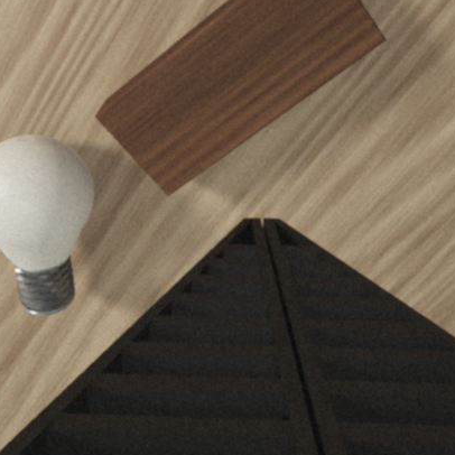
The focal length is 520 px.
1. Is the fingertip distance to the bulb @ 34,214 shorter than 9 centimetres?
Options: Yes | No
No
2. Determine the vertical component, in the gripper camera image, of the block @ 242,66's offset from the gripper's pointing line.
up by 1.4 centimetres
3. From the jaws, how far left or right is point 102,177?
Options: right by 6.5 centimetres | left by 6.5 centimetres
left by 6.5 centimetres
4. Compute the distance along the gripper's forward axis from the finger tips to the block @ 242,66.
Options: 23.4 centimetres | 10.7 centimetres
10.7 centimetres
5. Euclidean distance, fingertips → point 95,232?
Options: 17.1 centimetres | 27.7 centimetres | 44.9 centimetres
17.1 centimetres
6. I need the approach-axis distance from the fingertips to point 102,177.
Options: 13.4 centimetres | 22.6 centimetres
13.4 centimetres
